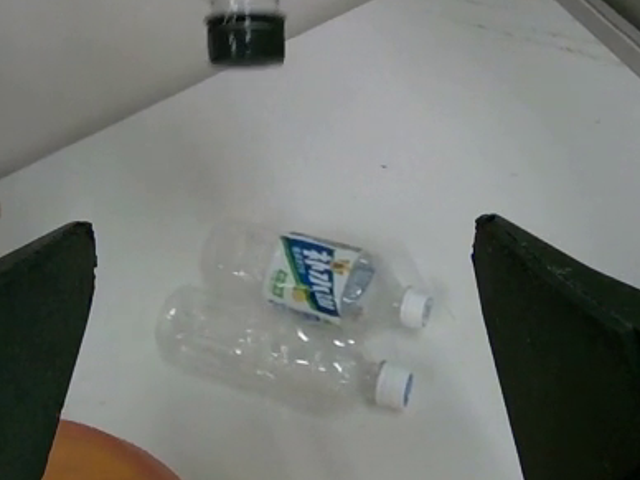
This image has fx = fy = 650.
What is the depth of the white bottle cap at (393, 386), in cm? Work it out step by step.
Physical size: about 3.0 cm
Endpoints: (388, 408), (398, 367)
Size in the image = sqrt((398 - 388)^2 + (408 - 367)^2) = 42 px
Distance from the camera = focal length * physical size / size in the image = 650 * 3.0 / 42 = 46.4 cm
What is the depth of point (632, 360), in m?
0.08
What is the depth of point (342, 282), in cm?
50.2
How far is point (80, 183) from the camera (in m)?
0.74
